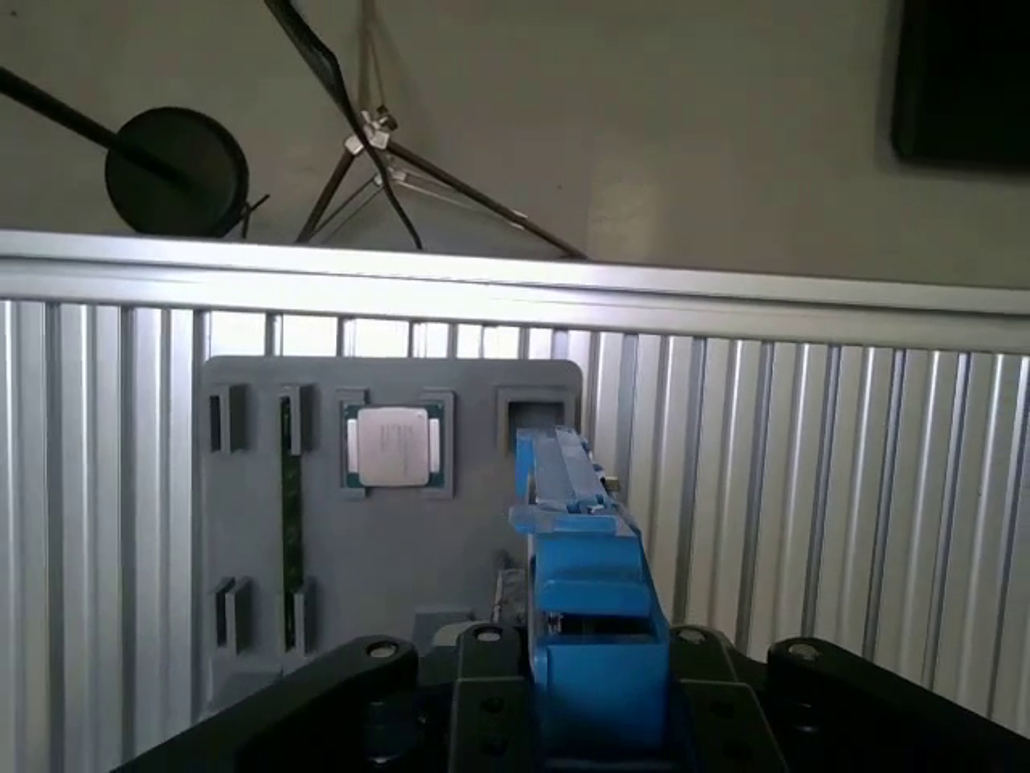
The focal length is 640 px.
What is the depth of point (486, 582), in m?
0.36
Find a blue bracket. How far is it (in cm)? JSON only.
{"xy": [599, 627], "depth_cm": 11.1}
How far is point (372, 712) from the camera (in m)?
0.10
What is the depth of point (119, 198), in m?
1.03
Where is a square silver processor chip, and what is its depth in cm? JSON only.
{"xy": [391, 442], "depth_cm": 34.0}
